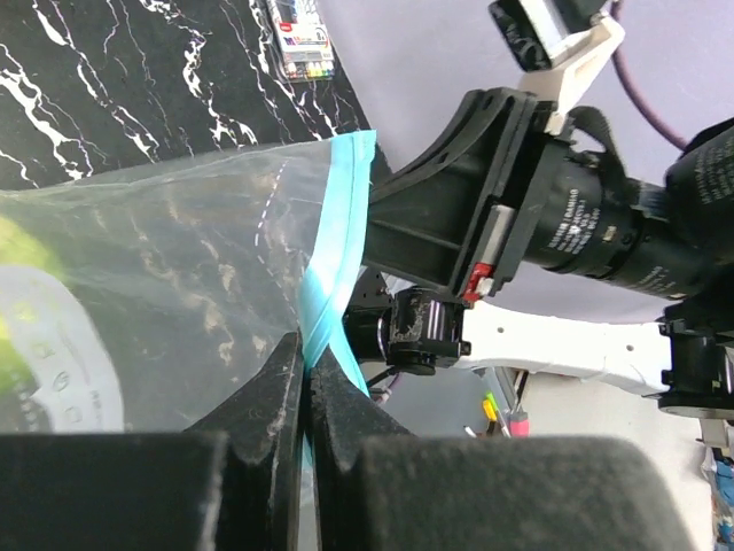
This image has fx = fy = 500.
Query: Give an estimate of the distance between the point at (623, 428) and the point at (164, 110). Measure in cm.
Result: Between the point at (623, 428) and the point at (164, 110), the distance is 281 cm.
Query: Give an estimate of the distance between the point at (523, 396) and the point at (507, 273). Measure in cm.
Result: Between the point at (523, 396) and the point at (507, 273), the distance is 308 cm.
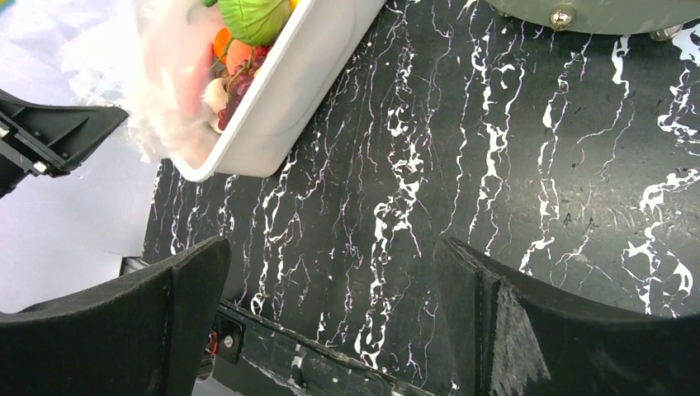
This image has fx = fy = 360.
Query: Give an estimate of the distance between the point at (593, 91) and the point at (3, 136). Measure in cm.
Result: Between the point at (593, 91) and the point at (3, 136), the distance is 58 cm.
Query: Give an estimate of the distance between the point at (62, 147) and the point at (289, 144). Measure in cm.
Result: Between the point at (62, 147) and the point at (289, 144), the distance is 28 cm.
